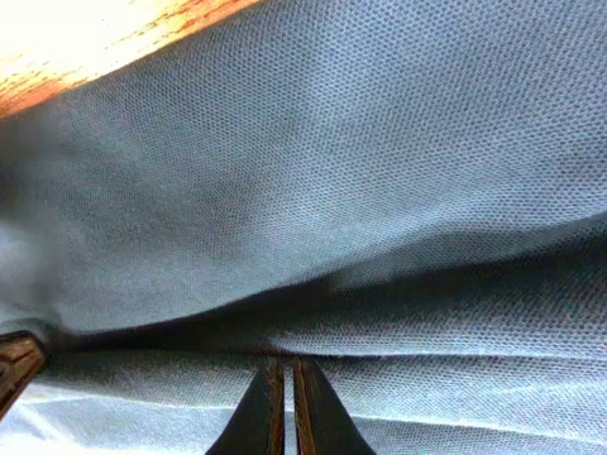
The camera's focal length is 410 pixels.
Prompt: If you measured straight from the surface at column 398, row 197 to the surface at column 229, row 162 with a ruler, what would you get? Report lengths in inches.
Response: 1.8

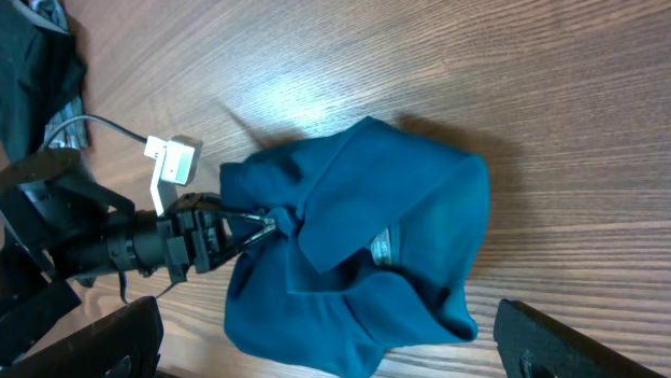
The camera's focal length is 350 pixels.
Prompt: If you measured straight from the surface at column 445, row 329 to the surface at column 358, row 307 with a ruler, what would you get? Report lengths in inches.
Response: 3.0

